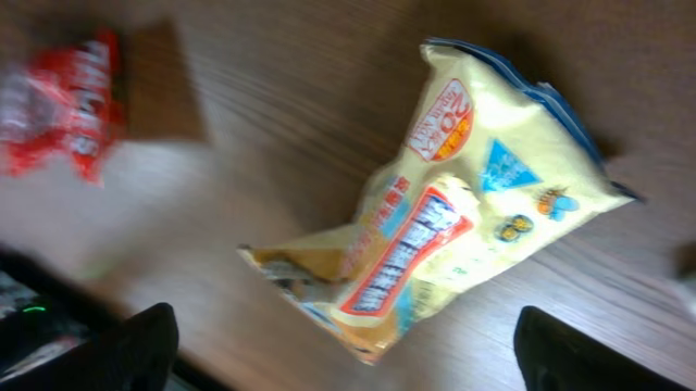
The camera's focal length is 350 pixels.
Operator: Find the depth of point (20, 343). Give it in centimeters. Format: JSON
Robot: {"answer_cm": 40.5}
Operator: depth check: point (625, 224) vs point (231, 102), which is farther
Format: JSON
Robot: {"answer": "point (231, 102)"}
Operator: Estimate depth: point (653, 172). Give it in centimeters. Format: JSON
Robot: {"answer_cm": 18.9}
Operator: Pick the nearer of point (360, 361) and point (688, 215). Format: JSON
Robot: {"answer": "point (688, 215)"}
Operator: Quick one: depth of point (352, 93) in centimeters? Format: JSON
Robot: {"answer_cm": 22.8}
